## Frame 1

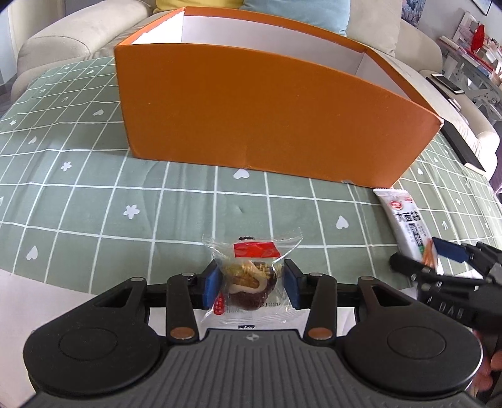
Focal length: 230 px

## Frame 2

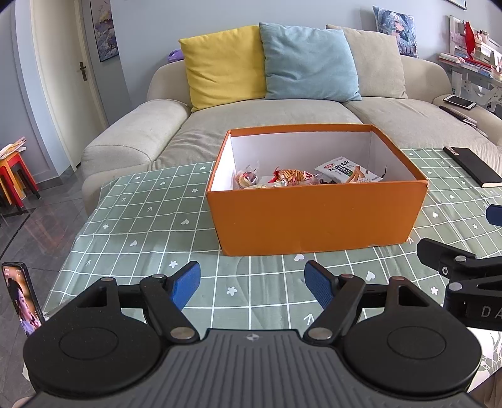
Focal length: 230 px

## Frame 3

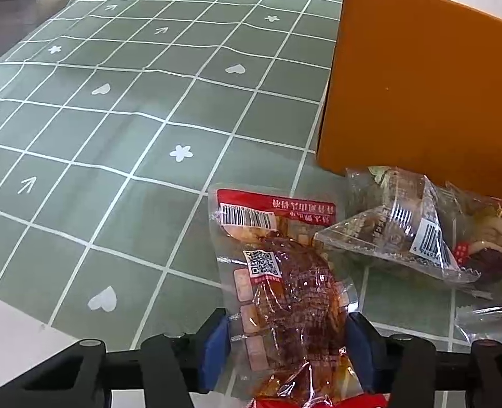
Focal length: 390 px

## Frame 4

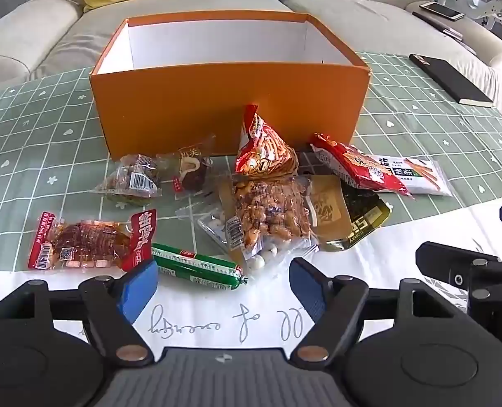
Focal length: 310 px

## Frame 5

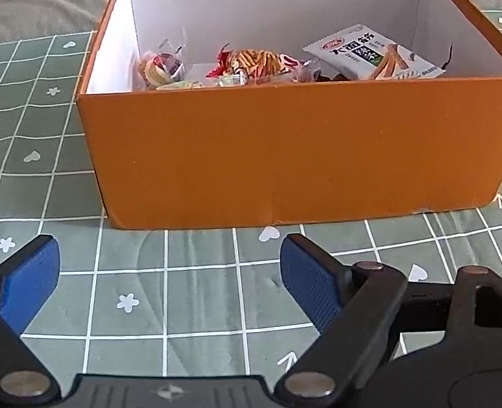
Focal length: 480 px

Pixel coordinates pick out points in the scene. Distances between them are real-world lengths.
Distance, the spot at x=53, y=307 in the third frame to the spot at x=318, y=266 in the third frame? 13 cm
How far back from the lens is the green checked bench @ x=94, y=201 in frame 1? 17 cm
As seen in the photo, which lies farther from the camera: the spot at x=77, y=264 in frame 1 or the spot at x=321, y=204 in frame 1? The spot at x=321, y=204 in frame 1
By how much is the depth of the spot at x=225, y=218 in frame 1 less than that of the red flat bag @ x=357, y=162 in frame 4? 8 cm
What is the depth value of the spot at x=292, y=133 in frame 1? 18 cm
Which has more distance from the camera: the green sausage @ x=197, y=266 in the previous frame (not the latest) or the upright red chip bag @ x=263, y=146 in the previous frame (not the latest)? The upright red chip bag
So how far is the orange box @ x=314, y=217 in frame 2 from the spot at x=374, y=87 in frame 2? 104 cm
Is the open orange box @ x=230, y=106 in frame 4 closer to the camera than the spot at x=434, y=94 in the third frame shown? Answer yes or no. No
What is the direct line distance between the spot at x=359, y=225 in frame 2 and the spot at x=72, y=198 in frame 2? 196 cm
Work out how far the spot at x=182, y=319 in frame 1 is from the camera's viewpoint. 7 cm
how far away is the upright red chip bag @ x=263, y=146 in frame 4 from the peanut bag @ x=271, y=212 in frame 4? 7 cm
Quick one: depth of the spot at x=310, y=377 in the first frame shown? 4 cm
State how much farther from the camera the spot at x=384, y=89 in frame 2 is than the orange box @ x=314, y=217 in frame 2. 65 cm
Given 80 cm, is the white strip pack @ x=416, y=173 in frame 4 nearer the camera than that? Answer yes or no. Yes
